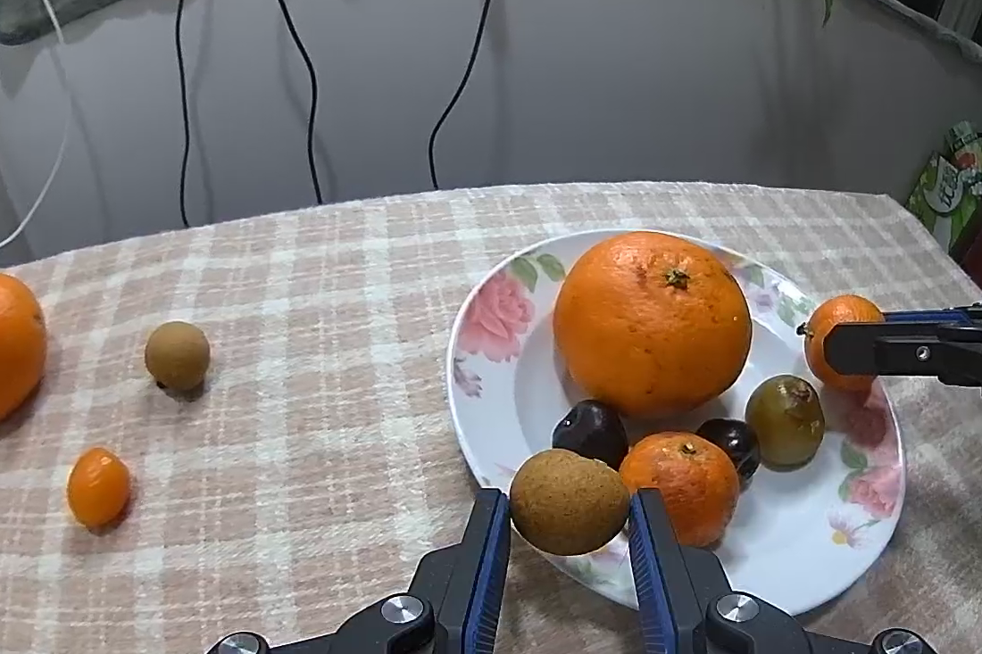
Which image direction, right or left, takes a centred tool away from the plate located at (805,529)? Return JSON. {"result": "left"}
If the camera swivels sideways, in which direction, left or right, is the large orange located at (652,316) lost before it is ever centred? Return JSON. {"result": "left"}
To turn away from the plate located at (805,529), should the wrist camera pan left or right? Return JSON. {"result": "left"}
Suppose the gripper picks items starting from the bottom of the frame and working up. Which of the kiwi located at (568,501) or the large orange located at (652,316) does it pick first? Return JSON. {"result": "the kiwi"}
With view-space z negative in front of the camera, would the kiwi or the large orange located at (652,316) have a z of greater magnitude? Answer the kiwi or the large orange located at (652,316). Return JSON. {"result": "the large orange"}
